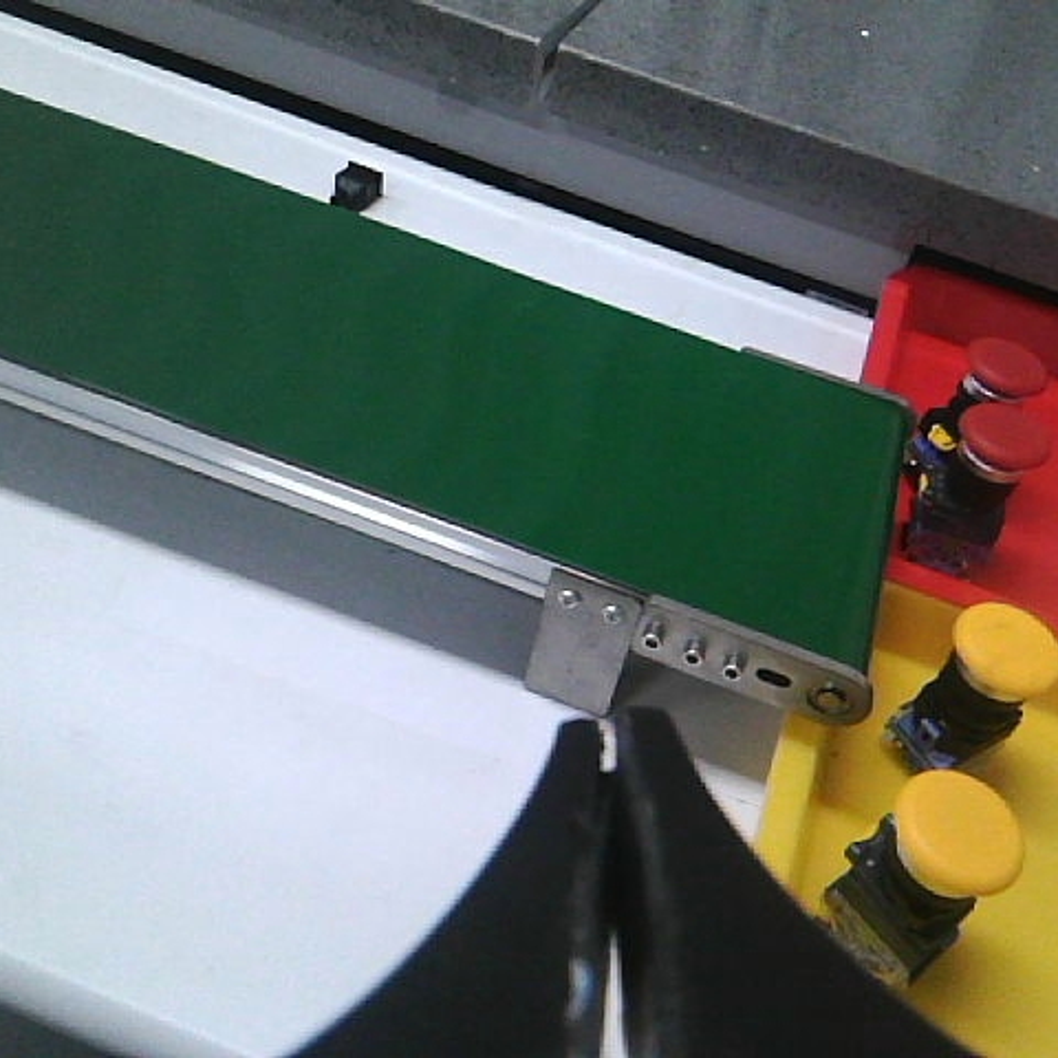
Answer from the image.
Question: The yellow button at pixel column 957, row 832 is how far from the camera?
Answer: 31 cm.

Question: Tell me if the yellow button at pixel column 957, row 832 would slide into a 9 cm opening without touching the sides. Return a boolean.
Answer: True

Question: Give me the range from the camera to the red button at pixel column 1006, row 369.
Answer: 48 cm.

